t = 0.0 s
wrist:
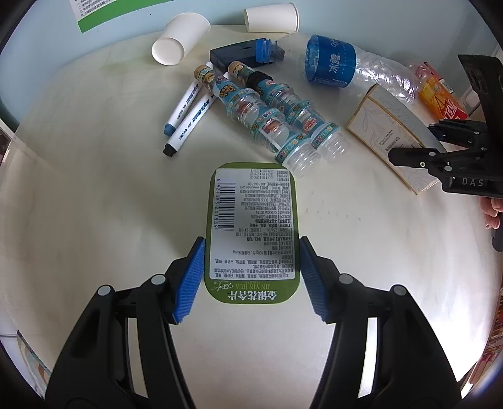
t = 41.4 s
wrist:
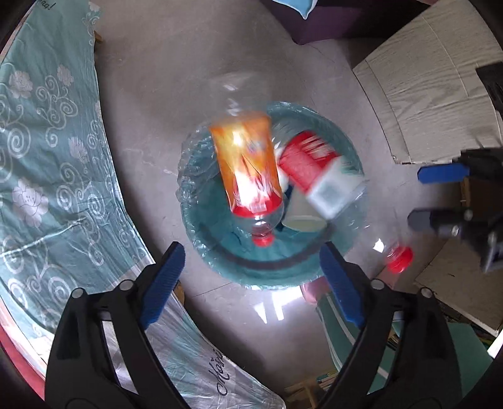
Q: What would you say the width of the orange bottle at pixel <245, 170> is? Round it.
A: ~6 centimeters
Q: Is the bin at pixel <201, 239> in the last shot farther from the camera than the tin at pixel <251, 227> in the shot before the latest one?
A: Yes
